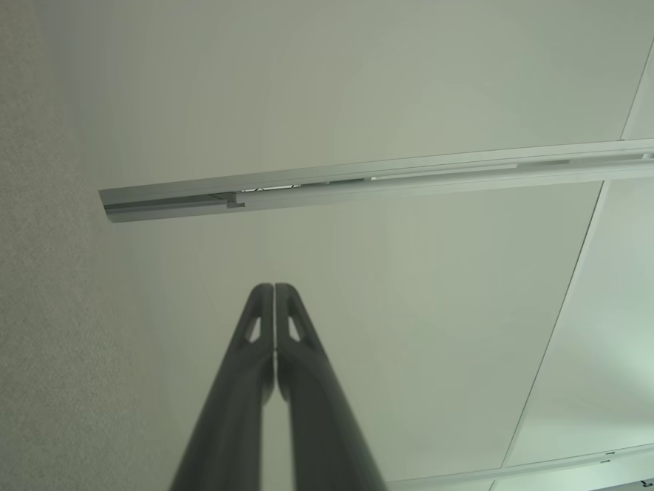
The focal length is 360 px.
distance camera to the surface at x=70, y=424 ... 23.4 cm
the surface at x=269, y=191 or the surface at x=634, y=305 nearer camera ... The surface at x=269, y=191
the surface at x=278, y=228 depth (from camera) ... 75.0 cm
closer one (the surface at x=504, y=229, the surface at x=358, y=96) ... The surface at x=358, y=96
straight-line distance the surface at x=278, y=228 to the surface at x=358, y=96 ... 28.7 cm
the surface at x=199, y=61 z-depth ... 58.0 cm
